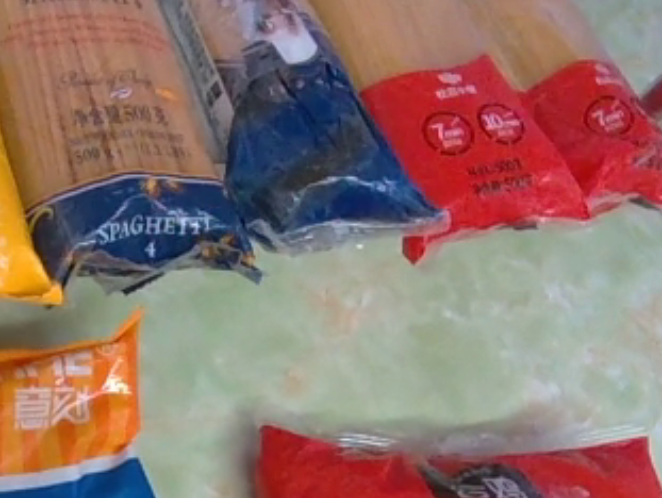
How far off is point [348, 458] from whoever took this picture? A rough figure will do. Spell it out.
three hundred eighteen millimetres
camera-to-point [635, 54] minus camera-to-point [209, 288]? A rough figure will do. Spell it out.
three hundred thirty millimetres
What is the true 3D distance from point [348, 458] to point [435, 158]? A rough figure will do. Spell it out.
one hundred twenty-four millimetres
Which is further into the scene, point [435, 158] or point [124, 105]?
point [435, 158]
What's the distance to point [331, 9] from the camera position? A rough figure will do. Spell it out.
three hundred eighty-four millimetres
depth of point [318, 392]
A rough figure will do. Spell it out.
three hundred seventy millimetres
